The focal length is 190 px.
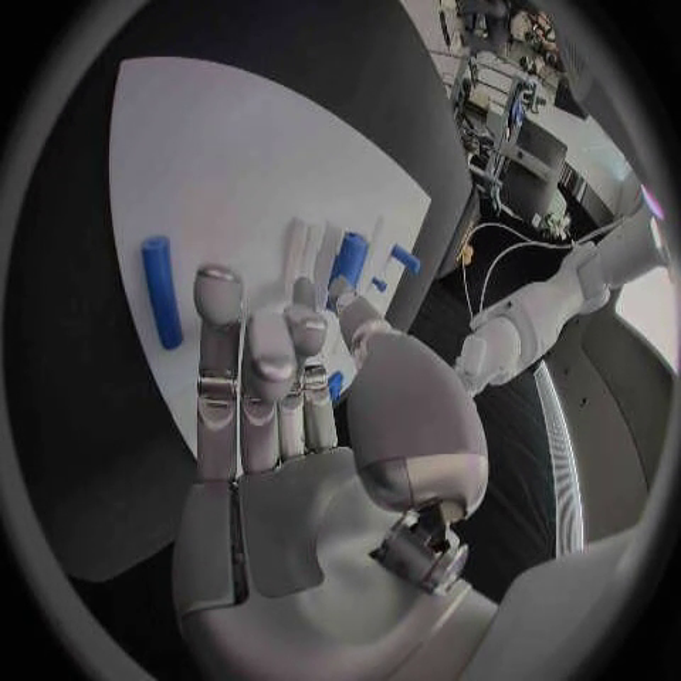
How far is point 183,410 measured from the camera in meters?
0.131

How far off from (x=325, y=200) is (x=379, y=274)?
14.4 cm

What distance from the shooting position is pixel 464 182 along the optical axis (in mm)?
374

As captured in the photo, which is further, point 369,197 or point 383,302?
point 383,302

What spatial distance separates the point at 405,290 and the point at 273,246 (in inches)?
14.64

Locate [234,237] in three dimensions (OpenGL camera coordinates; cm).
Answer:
(-6.1, 5.0, -10.0)

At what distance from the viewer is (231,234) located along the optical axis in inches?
3.83

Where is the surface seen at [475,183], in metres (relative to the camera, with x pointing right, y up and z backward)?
(1.020, 0.908, -0.980)

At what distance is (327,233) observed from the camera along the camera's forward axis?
151 millimetres

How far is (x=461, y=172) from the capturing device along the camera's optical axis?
1.065 ft

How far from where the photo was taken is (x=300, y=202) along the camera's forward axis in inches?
4.64

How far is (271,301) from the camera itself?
14.8 cm

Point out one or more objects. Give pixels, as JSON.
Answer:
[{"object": "pin", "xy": [161, 291]}]

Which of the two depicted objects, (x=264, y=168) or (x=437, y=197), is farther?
(x=437, y=197)

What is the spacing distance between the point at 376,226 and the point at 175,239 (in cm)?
18.6

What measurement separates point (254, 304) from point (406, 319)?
23.22 inches

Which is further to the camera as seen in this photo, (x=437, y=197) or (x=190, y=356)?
(x=437, y=197)

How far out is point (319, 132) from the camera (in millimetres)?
97
